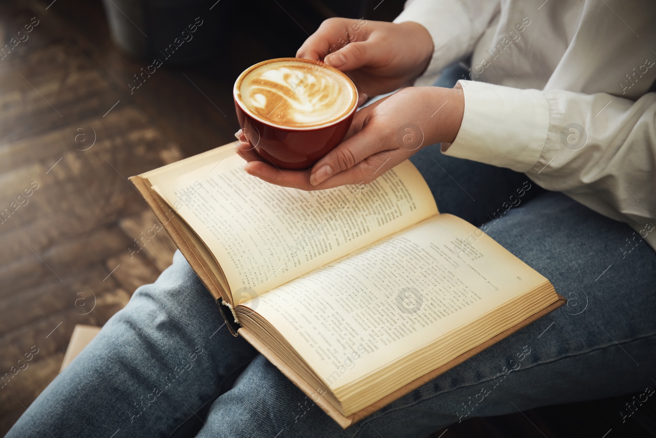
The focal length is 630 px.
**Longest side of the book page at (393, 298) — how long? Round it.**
approx. 18 centimetres

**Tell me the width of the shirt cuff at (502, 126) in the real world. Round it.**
approx. 6 centimetres

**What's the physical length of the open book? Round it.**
approx. 31 centimetres

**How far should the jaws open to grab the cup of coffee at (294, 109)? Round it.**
approx. 9 centimetres

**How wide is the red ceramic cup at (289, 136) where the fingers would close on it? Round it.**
approx. 8 centimetres

